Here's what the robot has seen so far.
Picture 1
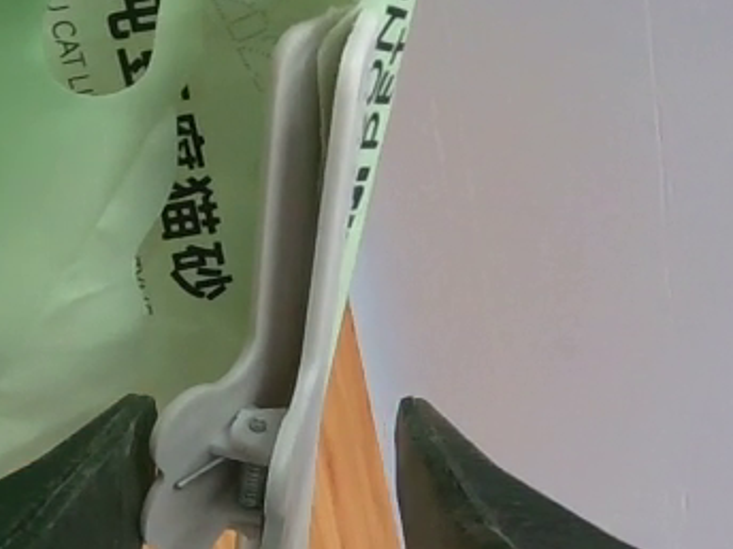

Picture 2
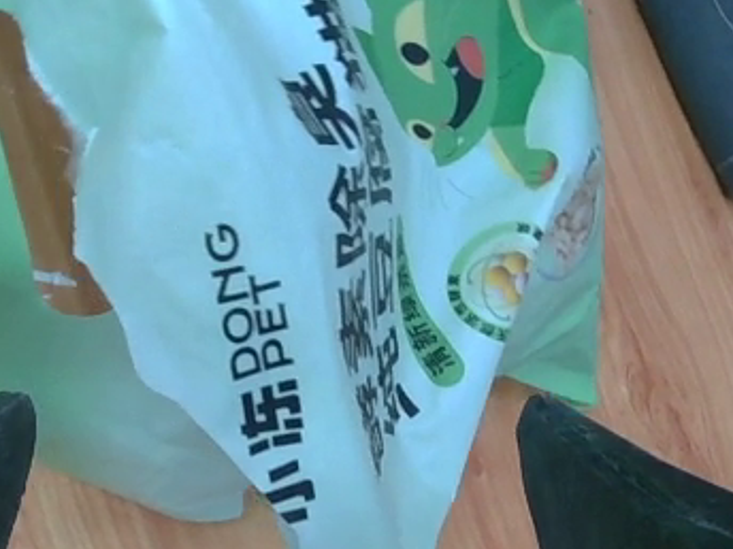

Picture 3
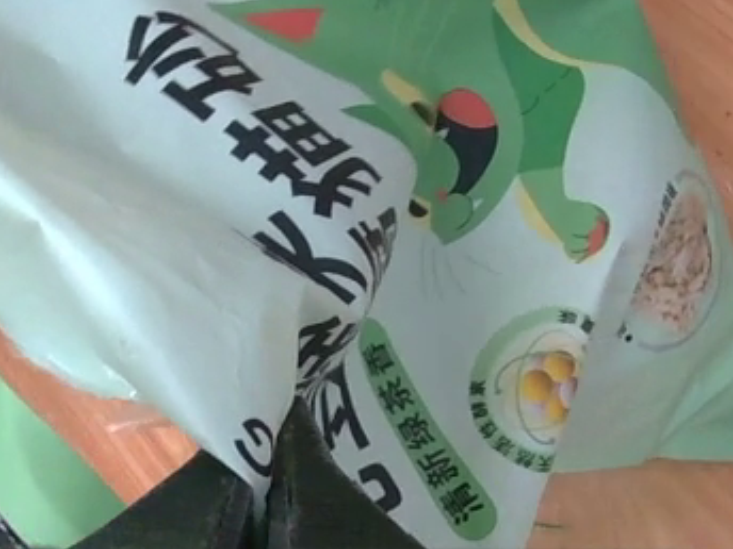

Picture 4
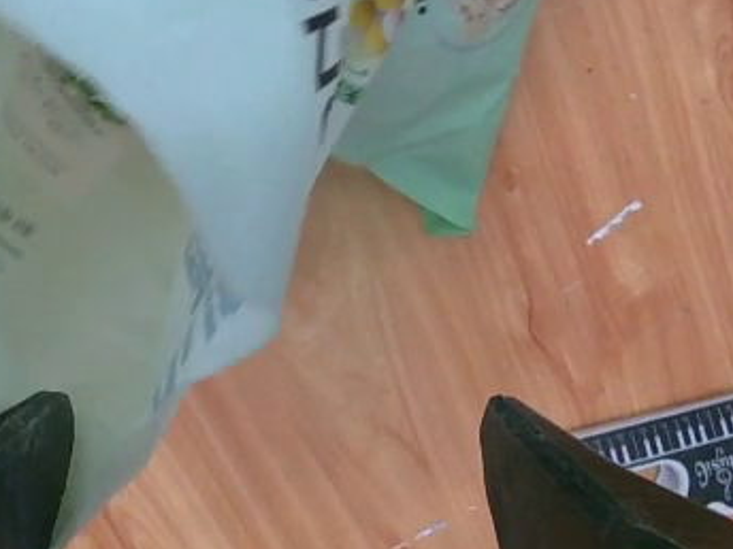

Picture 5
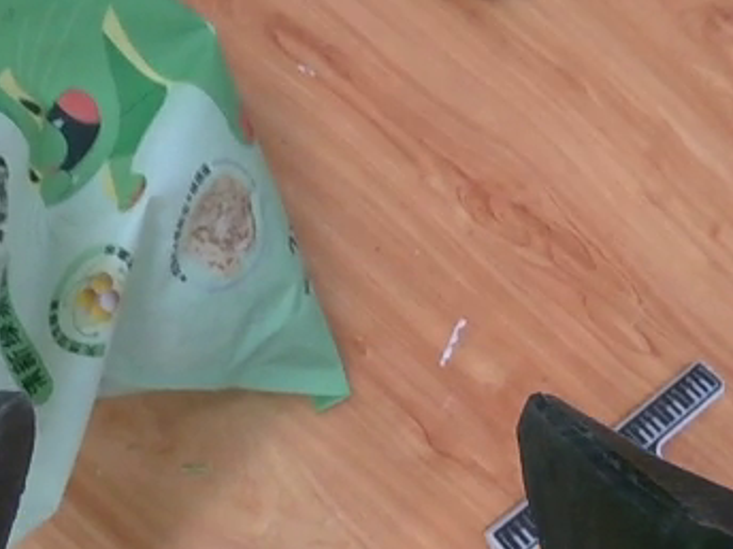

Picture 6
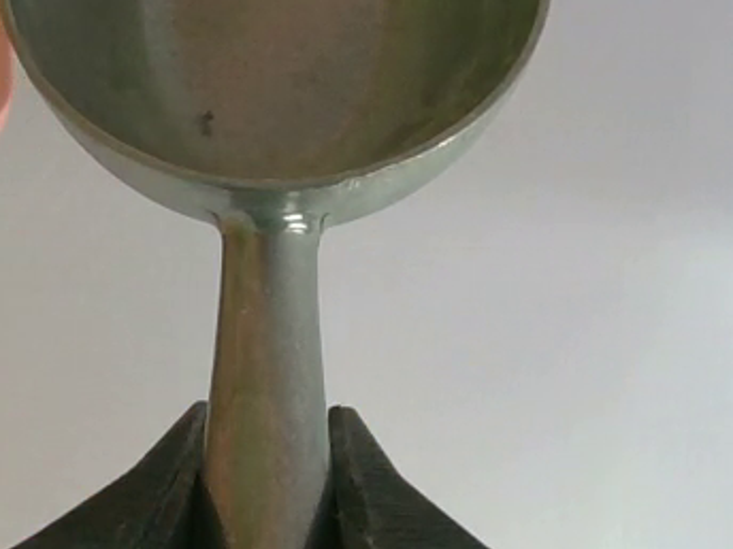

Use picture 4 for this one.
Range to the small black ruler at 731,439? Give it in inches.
The depth is 13.7 inches.
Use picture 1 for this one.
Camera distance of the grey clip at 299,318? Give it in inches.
About 5.2 inches.
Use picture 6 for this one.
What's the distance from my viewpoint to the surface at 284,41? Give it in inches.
Approximately 5.9 inches.
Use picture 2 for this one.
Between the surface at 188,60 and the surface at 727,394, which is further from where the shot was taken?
The surface at 727,394 is further.
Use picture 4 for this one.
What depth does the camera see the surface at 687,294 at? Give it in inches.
13.5 inches.
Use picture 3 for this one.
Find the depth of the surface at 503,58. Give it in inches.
Roughly 9.2 inches from the viewpoint.
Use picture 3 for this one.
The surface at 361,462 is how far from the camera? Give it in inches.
Its depth is about 6.8 inches.
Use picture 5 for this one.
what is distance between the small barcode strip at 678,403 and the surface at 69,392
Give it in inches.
Close to 12.0 inches.
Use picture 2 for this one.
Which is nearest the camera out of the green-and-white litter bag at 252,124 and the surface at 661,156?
The closer one is the green-and-white litter bag at 252,124.
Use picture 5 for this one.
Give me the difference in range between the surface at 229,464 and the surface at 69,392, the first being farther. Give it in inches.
That's about 4.8 inches.
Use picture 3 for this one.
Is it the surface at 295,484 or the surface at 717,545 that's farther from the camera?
I think the surface at 717,545.
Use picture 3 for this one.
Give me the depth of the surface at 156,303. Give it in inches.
4.7 inches, roughly.
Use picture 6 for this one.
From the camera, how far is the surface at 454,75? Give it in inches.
Roughly 5.5 inches.
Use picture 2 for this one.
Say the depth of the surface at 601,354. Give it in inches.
15.7 inches from the camera.
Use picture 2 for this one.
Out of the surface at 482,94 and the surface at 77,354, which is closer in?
Pretty sure it's the surface at 77,354.
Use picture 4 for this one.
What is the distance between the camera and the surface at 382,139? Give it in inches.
Estimated at 10.7 inches.
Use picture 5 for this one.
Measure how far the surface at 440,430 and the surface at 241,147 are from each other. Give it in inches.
Around 6.6 inches.
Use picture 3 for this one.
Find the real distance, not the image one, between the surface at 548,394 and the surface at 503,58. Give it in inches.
It's about 3.7 inches.
